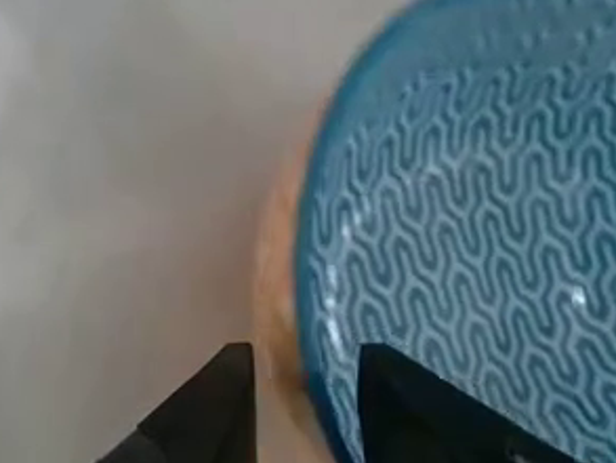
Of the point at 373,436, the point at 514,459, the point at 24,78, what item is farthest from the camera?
the point at 24,78

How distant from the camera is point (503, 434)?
7.5cm

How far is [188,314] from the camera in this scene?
0.126 m

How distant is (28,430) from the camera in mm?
110

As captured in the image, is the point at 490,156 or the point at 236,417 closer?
the point at 236,417

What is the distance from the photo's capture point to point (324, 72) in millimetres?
152

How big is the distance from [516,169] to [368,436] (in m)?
0.064

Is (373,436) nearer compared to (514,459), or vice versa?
(514,459)

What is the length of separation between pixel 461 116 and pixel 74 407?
0.088 metres

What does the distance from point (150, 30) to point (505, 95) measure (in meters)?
0.069

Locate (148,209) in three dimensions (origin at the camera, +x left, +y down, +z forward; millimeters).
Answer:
(30, -4, 126)

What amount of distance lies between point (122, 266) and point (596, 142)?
0.093 meters

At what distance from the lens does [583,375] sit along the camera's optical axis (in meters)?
0.134

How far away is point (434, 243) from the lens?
13.0 cm

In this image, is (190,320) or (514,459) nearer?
(514,459)

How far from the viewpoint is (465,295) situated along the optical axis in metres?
0.131

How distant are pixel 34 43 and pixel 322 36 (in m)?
0.062

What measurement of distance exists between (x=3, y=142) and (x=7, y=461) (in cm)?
5.6

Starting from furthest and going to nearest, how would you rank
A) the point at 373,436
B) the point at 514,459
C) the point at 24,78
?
the point at 24,78
the point at 373,436
the point at 514,459

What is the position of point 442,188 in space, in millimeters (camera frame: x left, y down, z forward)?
(-25, -8, 131)

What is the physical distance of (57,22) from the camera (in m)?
0.126

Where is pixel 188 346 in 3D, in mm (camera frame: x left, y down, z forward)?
(23, 22, 126)

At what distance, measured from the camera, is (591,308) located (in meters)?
0.136
